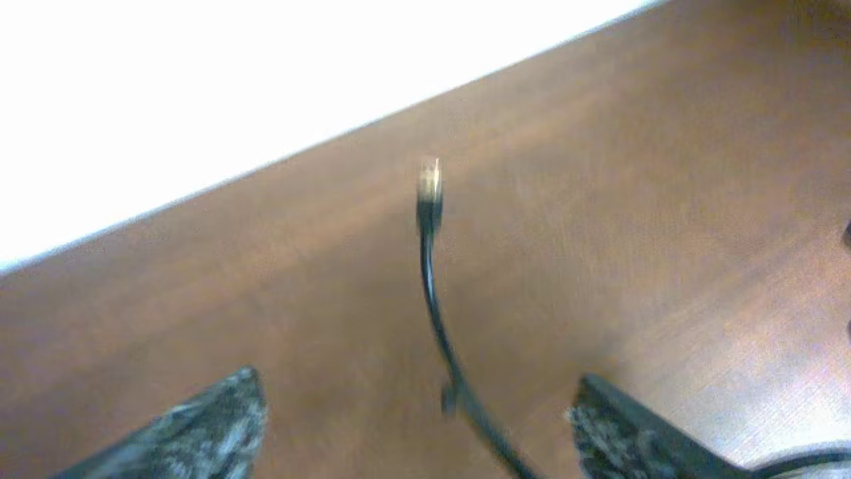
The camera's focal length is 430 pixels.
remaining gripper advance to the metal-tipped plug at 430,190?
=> 36.5 cm
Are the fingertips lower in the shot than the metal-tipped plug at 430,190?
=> yes
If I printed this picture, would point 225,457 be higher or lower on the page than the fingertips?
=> lower
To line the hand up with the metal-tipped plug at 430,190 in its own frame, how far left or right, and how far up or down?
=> right: 0.4 cm, then down: 8.3 cm
